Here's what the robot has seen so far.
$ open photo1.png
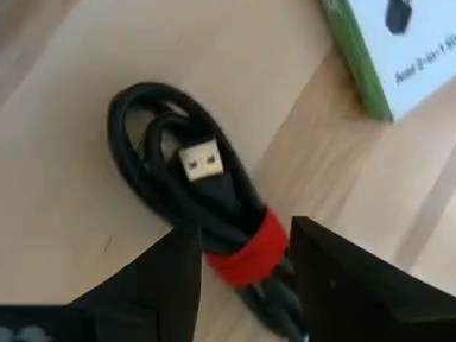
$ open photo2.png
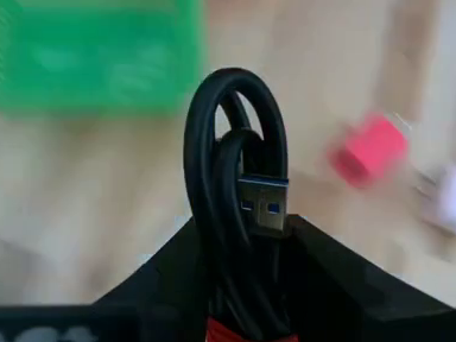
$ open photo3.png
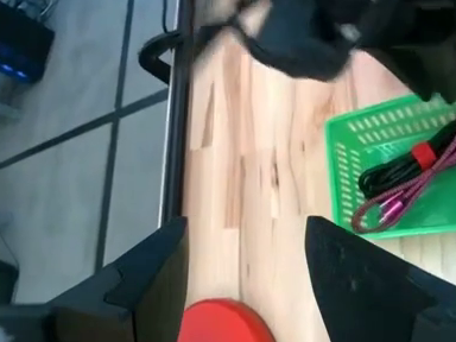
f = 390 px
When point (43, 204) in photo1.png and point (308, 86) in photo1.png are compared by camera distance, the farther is point (308, 86) in photo1.png.
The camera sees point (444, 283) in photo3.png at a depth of 6.9 cm.
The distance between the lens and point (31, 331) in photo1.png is 3.4 cm.
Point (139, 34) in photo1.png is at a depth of 13.1 cm.
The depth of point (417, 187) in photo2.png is 30.1 cm.
